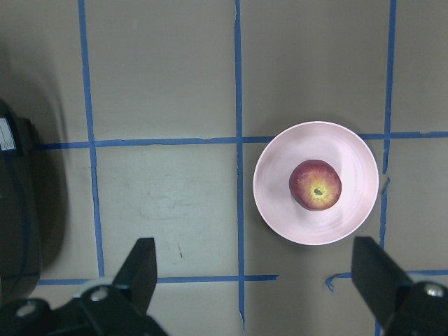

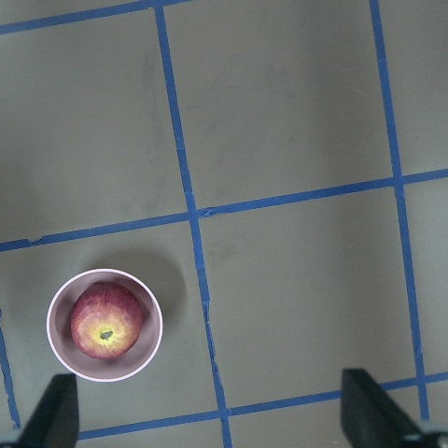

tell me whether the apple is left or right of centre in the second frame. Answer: Left
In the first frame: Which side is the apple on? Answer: Right
